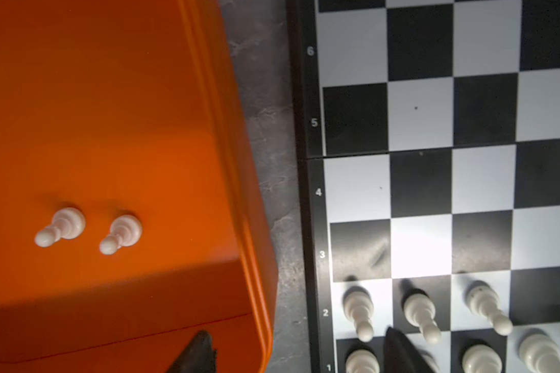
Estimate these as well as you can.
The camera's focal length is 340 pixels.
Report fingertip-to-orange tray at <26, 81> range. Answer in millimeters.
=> Around 182 mm
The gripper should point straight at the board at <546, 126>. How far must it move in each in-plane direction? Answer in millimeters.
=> Right 124 mm, then up 22 mm
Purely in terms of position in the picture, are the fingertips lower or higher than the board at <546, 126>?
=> Lower
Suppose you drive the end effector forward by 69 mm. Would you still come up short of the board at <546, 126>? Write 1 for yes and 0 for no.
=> 1
